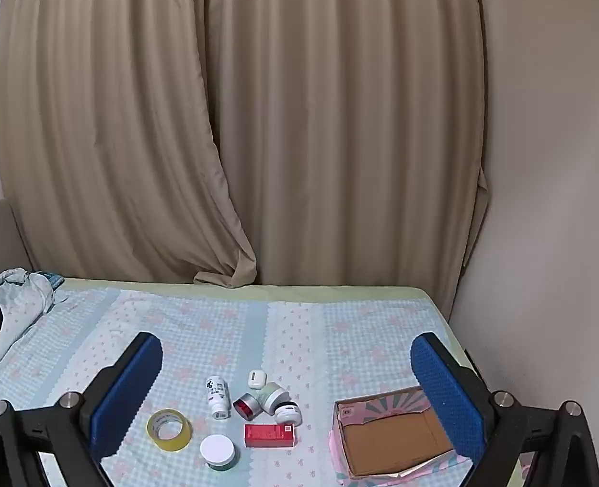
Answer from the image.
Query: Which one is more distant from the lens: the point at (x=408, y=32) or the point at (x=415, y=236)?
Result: the point at (x=415, y=236)
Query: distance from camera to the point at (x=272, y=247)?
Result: 104.9 cm
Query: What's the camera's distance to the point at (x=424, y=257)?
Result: 107.7 cm
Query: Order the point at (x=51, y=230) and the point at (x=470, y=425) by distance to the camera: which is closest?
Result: the point at (x=470, y=425)
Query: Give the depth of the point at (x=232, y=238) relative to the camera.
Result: 99.9 cm
